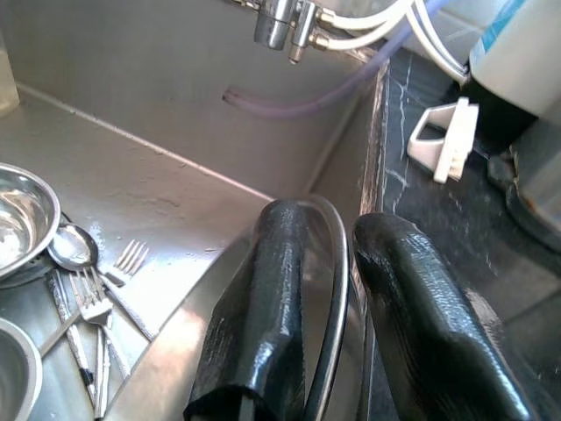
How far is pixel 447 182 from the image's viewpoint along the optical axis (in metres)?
0.21

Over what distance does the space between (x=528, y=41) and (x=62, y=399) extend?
1.442 ft

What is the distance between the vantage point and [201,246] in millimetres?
408

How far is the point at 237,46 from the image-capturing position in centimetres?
36.2

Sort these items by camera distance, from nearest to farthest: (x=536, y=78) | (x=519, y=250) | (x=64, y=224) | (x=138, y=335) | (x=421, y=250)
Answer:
(x=421, y=250)
(x=519, y=250)
(x=536, y=78)
(x=138, y=335)
(x=64, y=224)

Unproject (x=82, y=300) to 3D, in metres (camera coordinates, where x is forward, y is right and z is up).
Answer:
(0.326, -0.185, -0.091)

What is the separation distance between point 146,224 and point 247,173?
14.1 centimetres

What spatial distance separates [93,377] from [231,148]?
0.920 ft

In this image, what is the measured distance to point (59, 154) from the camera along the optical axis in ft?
1.41

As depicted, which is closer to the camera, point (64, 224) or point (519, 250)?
point (519, 250)

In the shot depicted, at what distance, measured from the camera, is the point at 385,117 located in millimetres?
244

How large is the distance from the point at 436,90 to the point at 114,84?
0.36 meters

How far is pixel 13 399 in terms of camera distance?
24.4 centimetres

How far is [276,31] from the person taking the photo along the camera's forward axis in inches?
9.35

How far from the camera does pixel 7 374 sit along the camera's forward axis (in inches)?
10.13

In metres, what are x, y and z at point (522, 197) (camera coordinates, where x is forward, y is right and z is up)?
(0.203, 0.141, 0.003)

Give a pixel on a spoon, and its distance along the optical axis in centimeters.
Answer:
(70, 246), 35.4 centimeters
